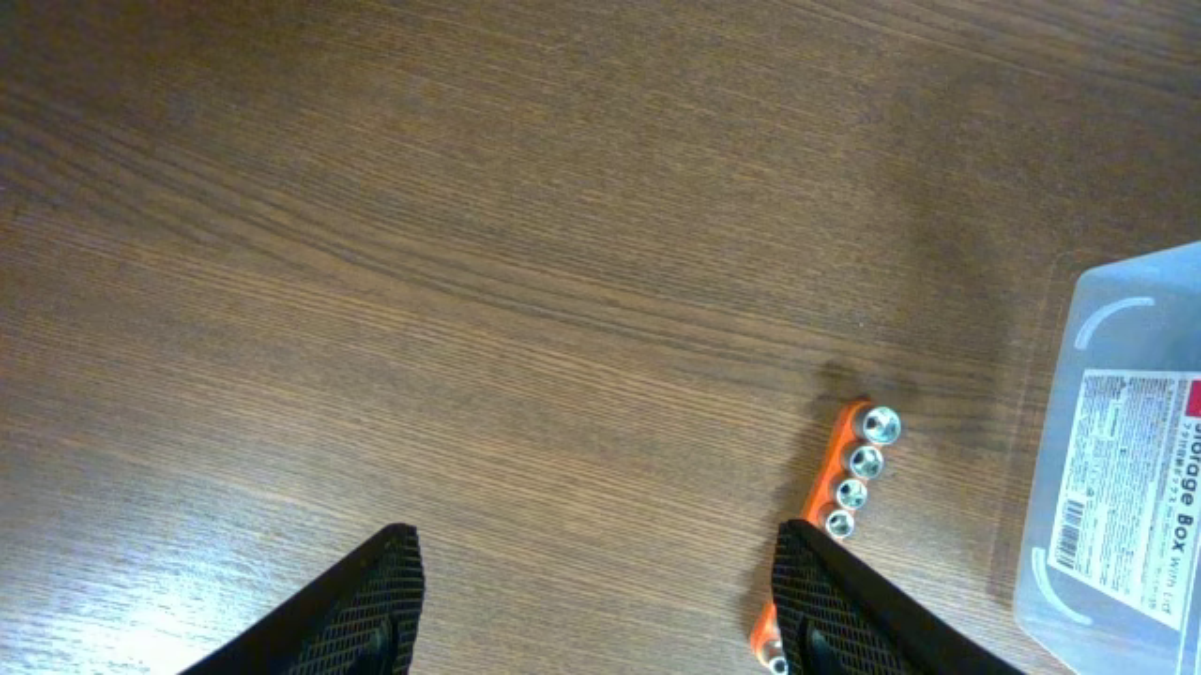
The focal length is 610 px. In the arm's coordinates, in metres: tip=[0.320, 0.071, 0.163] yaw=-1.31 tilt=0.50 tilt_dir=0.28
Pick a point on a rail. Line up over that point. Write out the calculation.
Rail: pixel (837, 458)
Going straight down, the gripper lands at: (604, 431)
Offset right in the picture ≈ 0.101 m
Offset up in the picture ≈ -0.010 m
Picture right, in the arm's axes = (cos(yaw), sin(yaw)) = (cos(-1.31), sin(-1.31)) = (0.258, -0.966)
Picture up, in the arm's axes = (-sin(yaw), cos(yaw)) = (0.966, 0.258)
Move = offset right * picture right + offset up * picture up = 0.101 * (0.258, -0.966) + (-0.010) * (0.966, 0.258) = (0.016, -0.100) m
New position = tip + move = (0.320, 0.071) + (0.016, -0.100) = (0.336, -0.029) m
Distance to move = sqrt(0.016^2 + (-0.100)^2) = 0.101 m
Already lined up (within 0.02 m)? 0.101 >= 0.02, so no
